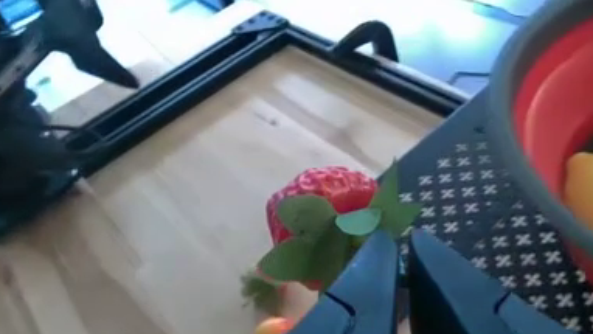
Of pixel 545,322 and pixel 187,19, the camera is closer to pixel 545,322.
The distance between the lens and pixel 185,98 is 25.4 inches.
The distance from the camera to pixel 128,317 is 17.6 inches.
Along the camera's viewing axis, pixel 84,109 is 26.9 inches out.
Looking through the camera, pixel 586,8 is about 8.7 inches away.
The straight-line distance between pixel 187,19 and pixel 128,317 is 104.0 inches.
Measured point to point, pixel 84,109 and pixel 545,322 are 27.4 inches apart.
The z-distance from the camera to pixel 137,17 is 120.8 inches.
